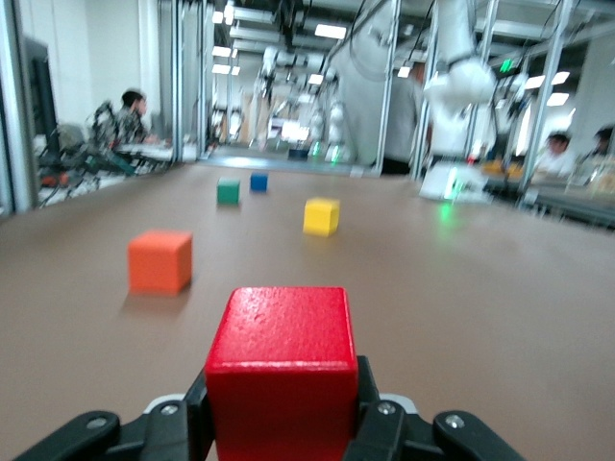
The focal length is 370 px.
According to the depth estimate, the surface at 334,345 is 12.7 centimeters from the camera.
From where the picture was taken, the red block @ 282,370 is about 11.8 centimeters away.
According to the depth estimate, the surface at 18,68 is 55.5 centimeters from the camera.
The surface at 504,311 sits 39.3 centimeters from the camera.
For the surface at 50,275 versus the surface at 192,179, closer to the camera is the surface at 50,275.
